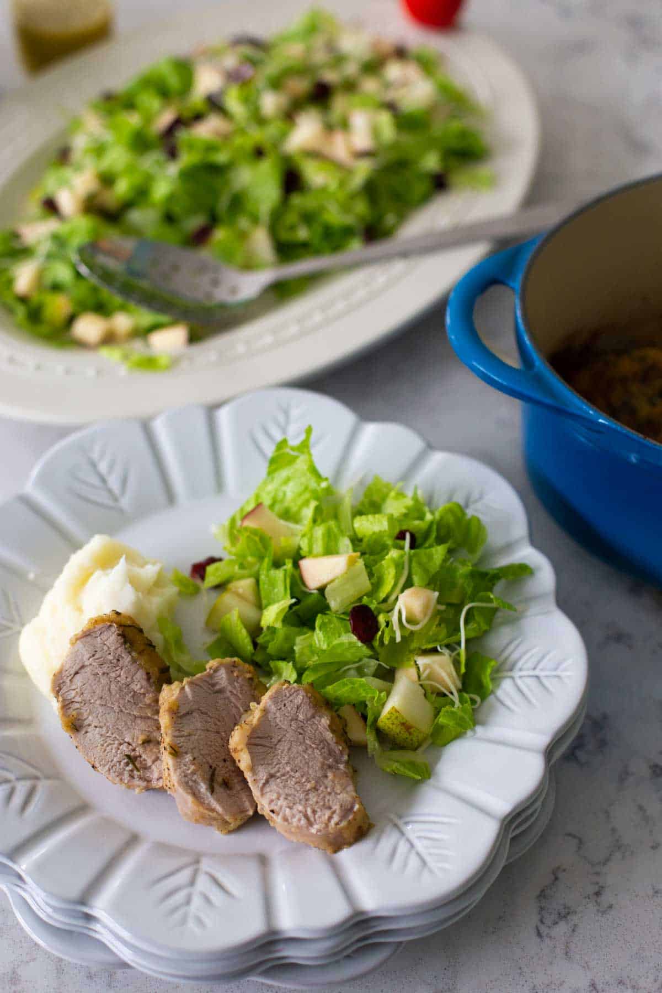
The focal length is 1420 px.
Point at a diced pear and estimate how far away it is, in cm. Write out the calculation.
Position in the image: (406, 713)
Edge pixels: (403, 669), (409, 748)
Apparent size = √((409 − 403)² + (748 − 669)²) = 79 px
Physical size ≈ 3.0 cm
Distance from the camera = focal length × physical size ÷ apparent size = 1420 × 3.0 ÷ 79 = 53.9 cm
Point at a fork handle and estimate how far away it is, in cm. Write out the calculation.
Position in the image: (432, 240)
Edge pixels: (274, 273), (575, 208)
Apparent size = √((575 − 274)² + (273 − 208)²) = 308 px
Physical size ≈ 16.6 cm
Distance from the camera = focal length × physical size ÷ apparent size = 1420 × 16.6 ÷ 308 = 76.5 cm
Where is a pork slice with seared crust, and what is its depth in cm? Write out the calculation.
Position in the image: (114, 700)
Edge pixels: (99, 617), (128, 788)
Apparent size = √((128 − 99)² + (788 − 617)²) = 173 px
Physical size ≈ 6.7 cm
Distance from the camera = focal length × physical size ÷ apparent size = 1420 × 6.7 ÷ 173 = 55.0 cm
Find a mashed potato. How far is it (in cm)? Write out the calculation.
Position in the image: (92, 598)
Edge pixels: (21, 654), (158, 562)
Apparent size = √((158 − 21)² + (654 − 562)²) = 165 px
Physical size ≈ 6.7 cm
Distance from the camera = focal length × physical size ÷ apparent size = 1420 × 6.7 ÷ 165 = 57.7 cm
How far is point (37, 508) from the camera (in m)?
0.62
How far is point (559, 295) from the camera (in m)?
0.63
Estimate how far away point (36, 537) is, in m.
0.62
